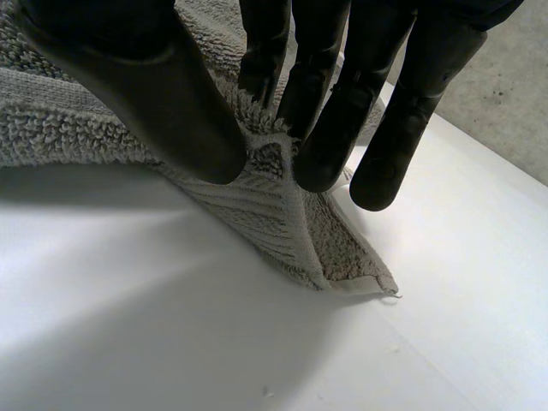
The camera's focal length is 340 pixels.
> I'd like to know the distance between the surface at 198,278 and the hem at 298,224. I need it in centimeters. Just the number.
4.2
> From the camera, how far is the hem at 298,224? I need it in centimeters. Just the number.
13.1
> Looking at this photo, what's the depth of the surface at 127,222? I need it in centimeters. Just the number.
12.9
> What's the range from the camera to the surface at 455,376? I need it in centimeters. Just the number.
13.5
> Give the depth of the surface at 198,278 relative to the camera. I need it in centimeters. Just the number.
12.2
